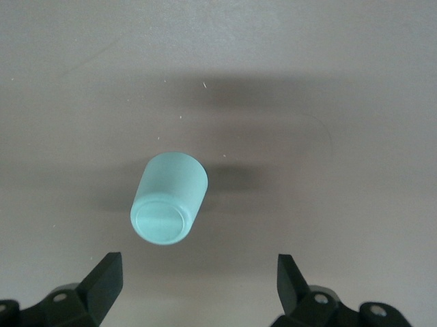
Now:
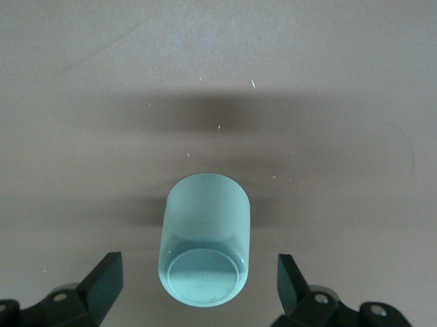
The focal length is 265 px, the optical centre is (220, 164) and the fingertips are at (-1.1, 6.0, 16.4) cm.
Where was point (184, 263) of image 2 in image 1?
[147, 213]
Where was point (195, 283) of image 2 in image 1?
[155, 226]
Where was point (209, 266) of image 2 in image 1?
[164, 215]
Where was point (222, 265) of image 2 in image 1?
[172, 214]
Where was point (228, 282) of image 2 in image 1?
[177, 226]
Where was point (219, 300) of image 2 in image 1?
[172, 238]
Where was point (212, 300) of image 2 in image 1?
[167, 238]
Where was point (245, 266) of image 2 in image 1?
[189, 217]
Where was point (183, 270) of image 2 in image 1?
[146, 217]
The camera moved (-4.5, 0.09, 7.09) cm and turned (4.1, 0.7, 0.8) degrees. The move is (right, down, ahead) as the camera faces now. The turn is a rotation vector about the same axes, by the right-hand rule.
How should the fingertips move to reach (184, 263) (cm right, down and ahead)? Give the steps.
Match in image 1: (147, 213)
Lens distortion: small
Without the rotation = (147, 213) rotated by (-4.1, -0.7, -0.8) degrees = (143, 234)
Shift in x = 143 - 184 = -41 px
Pixels from centre = 143 - 220 = -77 px
Depth = (focal length * move right - pixels from centre * move ahead) / shift = (265 * (-4.5) - (-77) * 7.09) / (-41) = (-1192.5 - (-545.93)) / (-41) = -646.57 / (-41) = 15.8 cm
Right of the camera = (x - centre x) * depth / focal length = (184 - 220) * 15.8 / 265 = -2.1 cm
Down from the camera = (y - centre y) * depth / focal length = (263 - 164) * 15.8 / 265 = 5.9 cm
Offset = (right, down, depth) - fingertips = (-2.1, 5.9, 15.8) - (-1.1, 6.0, 16.4) = (-1.0, -0.1, -0.6) cm
Between the fingers? yes
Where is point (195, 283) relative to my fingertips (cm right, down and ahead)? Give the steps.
Match in image 1: (155, 226)
Lens distortion: small
Without the rotation = (155, 226) rotated by (-4.1, -0.7, -0.8) degrees = (151, 248)
Shift in x = 151 - 195 = -44 px
Pixels from centre = 151 - 220 = -69 px
Depth = (focal length * move right - pixels from centre * move ahead) / shift = (265 * (-4.5) - (-69) * 7.09) / (-44) = (-1192.5 - (-489.21)) / (-44) = -703.29 / (-44) = 16.0 cm
Right of the camera = (x - centre x) * depth / focal length = (195 - 220) * 16.0 / 265 = -1.5 cm
Down from the camera = (y - centre y) * depth / focal length = (283 - 164) * 16.0 / 265 = 7.2 cm
Offset = (right, down, depth) - fingertips = (-1.5, 7.2, 16.0) - (-1.1, 6.0, 16.4) = (-0.4, 1.2, -0.4) cm
Between the fingers? maybe
